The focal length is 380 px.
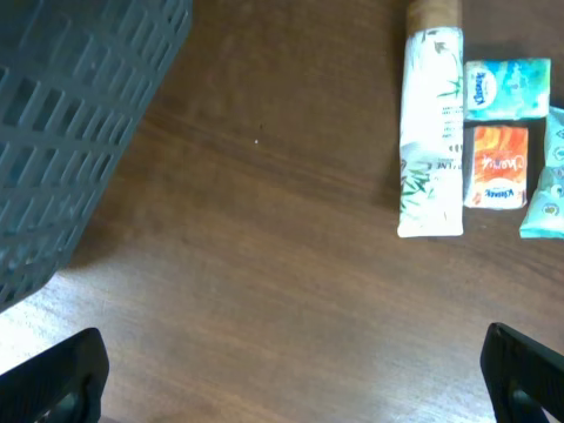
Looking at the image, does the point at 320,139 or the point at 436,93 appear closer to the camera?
the point at 436,93

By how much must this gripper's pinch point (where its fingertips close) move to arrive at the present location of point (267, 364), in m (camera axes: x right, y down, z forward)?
(-0.018, 0.124, 0.297)

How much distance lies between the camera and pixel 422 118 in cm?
33.3

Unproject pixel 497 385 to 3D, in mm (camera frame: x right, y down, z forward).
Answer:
(50, 40, 85)

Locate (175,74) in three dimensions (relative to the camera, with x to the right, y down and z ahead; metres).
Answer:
(-0.105, -0.135, 0.381)

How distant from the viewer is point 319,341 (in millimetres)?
387

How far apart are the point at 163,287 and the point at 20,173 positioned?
19.4 cm

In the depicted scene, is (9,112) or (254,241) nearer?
(9,112)

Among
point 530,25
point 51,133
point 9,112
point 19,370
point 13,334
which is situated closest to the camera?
point 19,370

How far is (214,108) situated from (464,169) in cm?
24.7

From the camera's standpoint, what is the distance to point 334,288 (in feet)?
1.258

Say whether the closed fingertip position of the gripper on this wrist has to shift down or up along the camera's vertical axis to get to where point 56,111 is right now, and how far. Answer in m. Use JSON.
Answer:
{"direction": "up", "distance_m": 0.094}

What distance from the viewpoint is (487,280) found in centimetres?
37.4

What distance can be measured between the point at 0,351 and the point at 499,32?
60.1 centimetres

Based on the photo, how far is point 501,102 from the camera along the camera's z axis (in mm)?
336

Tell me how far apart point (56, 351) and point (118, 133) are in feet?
0.951

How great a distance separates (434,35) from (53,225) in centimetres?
35.1

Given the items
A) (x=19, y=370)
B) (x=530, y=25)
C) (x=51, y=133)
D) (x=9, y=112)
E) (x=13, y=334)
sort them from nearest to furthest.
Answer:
(x=19, y=370) → (x=9, y=112) → (x=51, y=133) → (x=530, y=25) → (x=13, y=334)

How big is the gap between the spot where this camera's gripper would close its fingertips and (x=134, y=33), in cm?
26.0

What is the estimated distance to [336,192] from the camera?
14.89 inches

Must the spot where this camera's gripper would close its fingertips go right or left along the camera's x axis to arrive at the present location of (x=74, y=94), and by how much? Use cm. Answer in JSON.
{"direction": "left", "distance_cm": 13.2}

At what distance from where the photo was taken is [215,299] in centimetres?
39.1

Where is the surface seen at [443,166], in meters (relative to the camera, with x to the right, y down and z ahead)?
(0.143, -0.040, 0.331)

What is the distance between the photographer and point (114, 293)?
39.6 centimetres

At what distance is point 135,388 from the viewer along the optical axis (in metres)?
0.401

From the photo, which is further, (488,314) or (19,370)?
(488,314)

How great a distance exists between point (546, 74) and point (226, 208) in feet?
1.055
